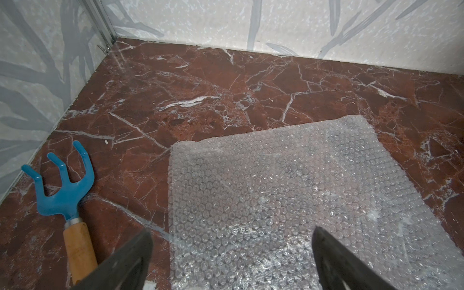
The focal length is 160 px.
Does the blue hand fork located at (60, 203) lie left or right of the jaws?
left

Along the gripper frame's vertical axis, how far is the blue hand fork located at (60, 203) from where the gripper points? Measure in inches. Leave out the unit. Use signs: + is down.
3

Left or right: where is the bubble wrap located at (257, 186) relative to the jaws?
right

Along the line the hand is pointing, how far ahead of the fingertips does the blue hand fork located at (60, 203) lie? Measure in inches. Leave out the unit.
4

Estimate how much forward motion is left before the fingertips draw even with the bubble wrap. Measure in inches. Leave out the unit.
6

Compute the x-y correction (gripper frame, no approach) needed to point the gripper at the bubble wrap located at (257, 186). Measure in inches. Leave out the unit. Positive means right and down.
2, 3

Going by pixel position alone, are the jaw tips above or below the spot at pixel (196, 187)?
below

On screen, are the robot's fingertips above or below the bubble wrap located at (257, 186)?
below

